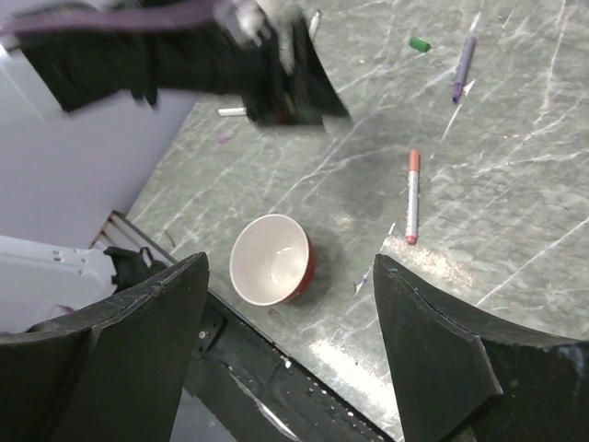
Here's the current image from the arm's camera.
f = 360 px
When the surface at x=505, y=286 and the surface at x=109, y=152 are compared by camera distance, the farther is the surface at x=109, y=152.
Between the surface at x=122, y=31 and the surface at x=73, y=267, the nearer to the camera turns out to be the surface at x=122, y=31.
From the look of it, the surface at x=269, y=238 is 49 cm from the camera.
Between the surface at x=119, y=361 and the surface at x=252, y=351, the greater distance from the camera belongs to the surface at x=252, y=351.
